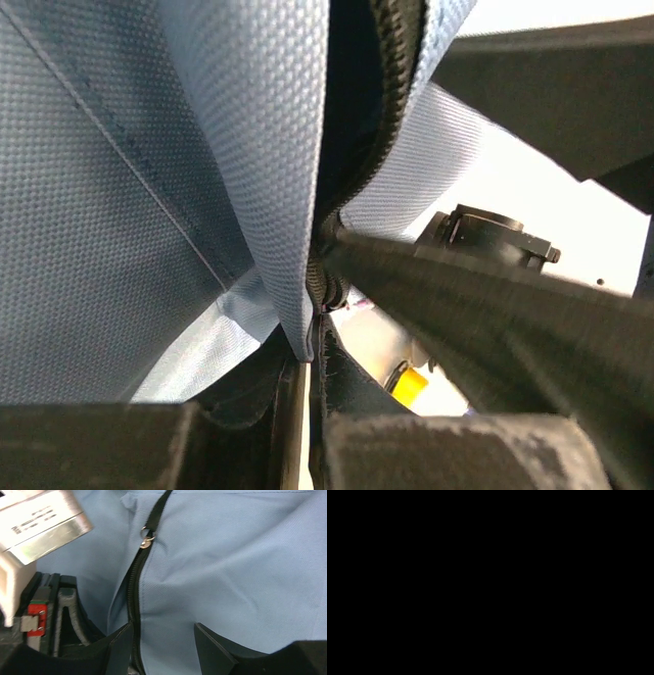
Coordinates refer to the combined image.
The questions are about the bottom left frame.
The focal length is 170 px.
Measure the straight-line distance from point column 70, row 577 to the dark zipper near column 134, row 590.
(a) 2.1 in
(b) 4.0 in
a

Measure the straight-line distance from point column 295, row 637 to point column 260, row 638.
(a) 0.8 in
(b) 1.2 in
b

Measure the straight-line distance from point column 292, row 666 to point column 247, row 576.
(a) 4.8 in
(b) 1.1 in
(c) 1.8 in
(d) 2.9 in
a

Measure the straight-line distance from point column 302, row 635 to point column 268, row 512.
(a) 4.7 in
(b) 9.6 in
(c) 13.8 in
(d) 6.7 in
a

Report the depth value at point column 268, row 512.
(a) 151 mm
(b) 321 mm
a

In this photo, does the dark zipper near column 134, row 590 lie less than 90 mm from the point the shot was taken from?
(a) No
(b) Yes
a

